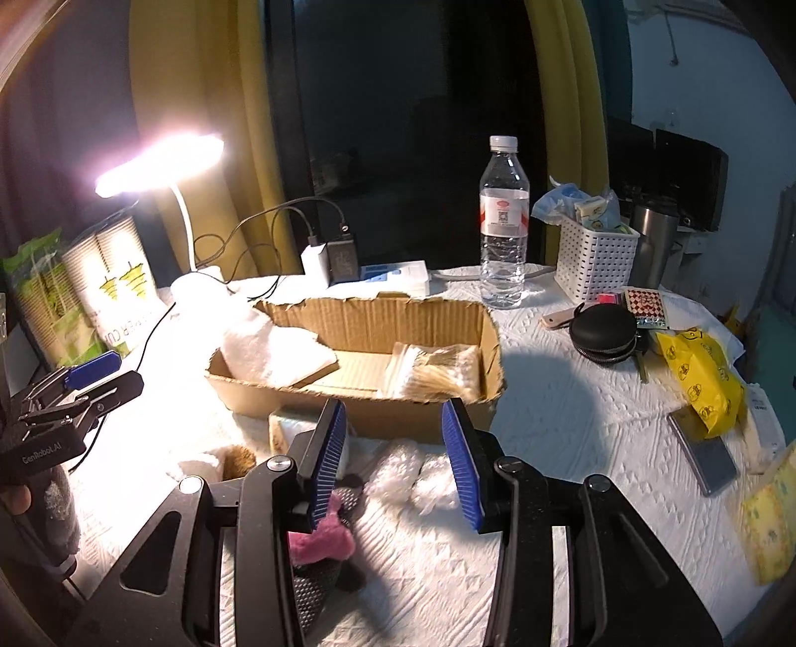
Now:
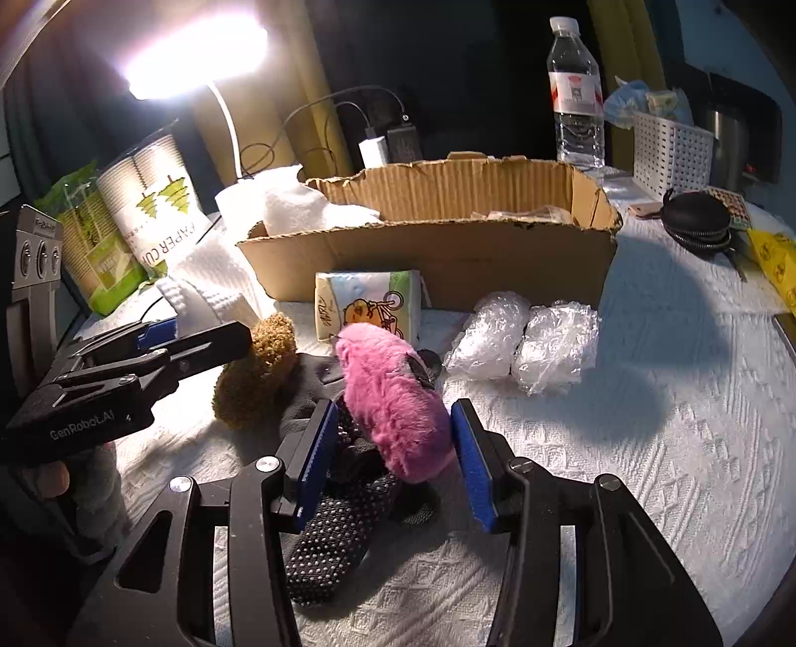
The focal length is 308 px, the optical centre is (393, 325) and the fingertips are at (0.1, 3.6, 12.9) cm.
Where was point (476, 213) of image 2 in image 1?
[398, 343]
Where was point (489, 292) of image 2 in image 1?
[398, 437]
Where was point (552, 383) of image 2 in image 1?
[437, 507]
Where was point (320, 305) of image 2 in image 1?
[274, 438]
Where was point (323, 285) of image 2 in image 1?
[275, 426]
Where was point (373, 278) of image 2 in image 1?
[312, 428]
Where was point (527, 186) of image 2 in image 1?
[443, 322]
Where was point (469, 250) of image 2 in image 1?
[382, 413]
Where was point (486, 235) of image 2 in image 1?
[393, 406]
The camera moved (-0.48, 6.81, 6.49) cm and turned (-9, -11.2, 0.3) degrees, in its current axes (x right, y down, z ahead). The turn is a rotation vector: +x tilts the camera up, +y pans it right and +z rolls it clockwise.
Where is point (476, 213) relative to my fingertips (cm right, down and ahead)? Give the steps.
In image 1: (398, 343)
Lens distortion: too large to triangulate
Depth by eye ≈ 25.7 cm
Right of the camera ≈ 7.5 cm
Down from the camera ≈ -10.1 cm
From the fingertips = (right, down, depth) − fingertips = (7.5, -10.1, 25.7) − (0.1, 3.6, 12.9) = (7.4, -13.7, 12.8) cm
Between the fingers? no
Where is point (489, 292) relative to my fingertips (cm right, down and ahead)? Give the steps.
In image 1: (398, 437)
Lens distortion: small
With the camera's turn undone = (398, 437) rotated by (9, 11.2, -0.3) degrees = (458, 386)
Disparity in y = 386 − 292 = 94 px
Pixels from centre = 386 − 325 = 61 px
Depth = (focal length × move down − pixels from centre × move ahead) ÷ disparity = (308 × 6.81 − 61 × 6.49) ÷ 94 = (2097.48 − 395.89) ÷ 94 = 1701.59 ÷ 94 = 18.1 cm
Right of the camera ≈ 5.9 cm
Down from the camera ≈ -2.0 cm
From the fingertips = (right, down, depth) − fingertips = (5.9, -2.0, 18.1) − (0.1, 3.6, 12.9) = (5.8, -5.6, 5.2) cm
Between the fingers? no
